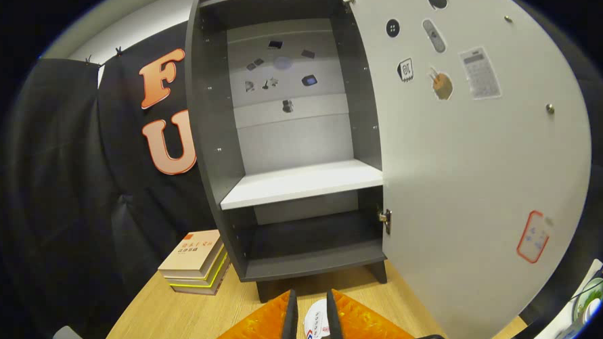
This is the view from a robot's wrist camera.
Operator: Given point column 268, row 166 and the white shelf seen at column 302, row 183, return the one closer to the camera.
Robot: The white shelf seen at column 302, row 183.
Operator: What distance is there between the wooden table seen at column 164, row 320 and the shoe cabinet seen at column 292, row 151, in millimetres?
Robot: Approx. 679 mm.
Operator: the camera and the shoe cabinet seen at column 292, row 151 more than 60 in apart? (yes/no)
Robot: No.
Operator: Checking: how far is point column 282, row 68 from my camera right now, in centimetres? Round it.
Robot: Approx. 61 cm.
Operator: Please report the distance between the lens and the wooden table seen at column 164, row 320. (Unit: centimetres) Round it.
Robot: Approx. 37 cm.
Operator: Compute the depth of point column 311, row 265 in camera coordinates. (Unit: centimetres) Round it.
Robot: Approx. 43 cm.
